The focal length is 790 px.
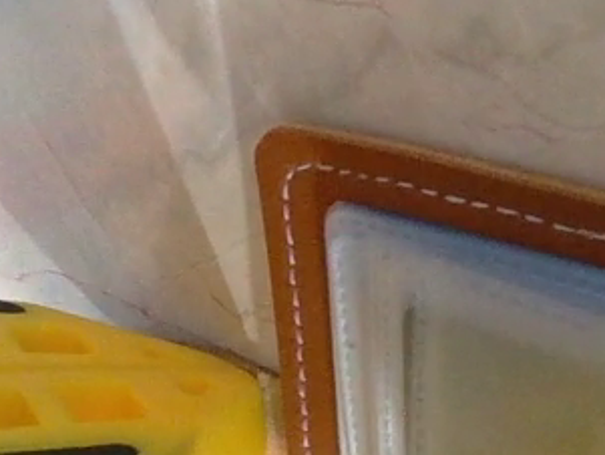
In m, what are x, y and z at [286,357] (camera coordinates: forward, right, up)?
(0.107, -0.002, -0.018)

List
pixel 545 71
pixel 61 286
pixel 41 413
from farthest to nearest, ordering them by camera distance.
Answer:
pixel 61 286 > pixel 41 413 > pixel 545 71

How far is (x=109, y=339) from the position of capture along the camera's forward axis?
117mm

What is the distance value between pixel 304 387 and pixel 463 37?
0.173ft

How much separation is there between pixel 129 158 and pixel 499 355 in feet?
0.207

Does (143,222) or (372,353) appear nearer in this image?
(372,353)

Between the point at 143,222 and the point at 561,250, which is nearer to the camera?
the point at 561,250

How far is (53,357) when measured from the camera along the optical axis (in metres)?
0.107

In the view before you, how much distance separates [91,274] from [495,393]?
0.081 m

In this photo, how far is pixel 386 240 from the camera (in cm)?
8.4

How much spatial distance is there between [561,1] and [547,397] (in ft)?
0.121

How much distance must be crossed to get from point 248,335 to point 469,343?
4.5 centimetres

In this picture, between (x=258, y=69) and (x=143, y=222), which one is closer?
(x=258, y=69)

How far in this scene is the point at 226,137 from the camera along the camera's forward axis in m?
0.102

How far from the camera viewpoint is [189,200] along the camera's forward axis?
112mm

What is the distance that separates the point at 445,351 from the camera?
0.271ft

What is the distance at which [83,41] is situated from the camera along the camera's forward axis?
0.112 meters

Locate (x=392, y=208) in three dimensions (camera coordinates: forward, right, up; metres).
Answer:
(0.085, 0.010, 0.002)

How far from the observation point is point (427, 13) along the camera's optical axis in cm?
7.7

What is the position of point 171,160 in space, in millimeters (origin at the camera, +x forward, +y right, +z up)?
(111, -17, 9)

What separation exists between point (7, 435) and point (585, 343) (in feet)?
0.197

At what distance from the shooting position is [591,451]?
73 mm

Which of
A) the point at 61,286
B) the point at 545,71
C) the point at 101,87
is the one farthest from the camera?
the point at 61,286
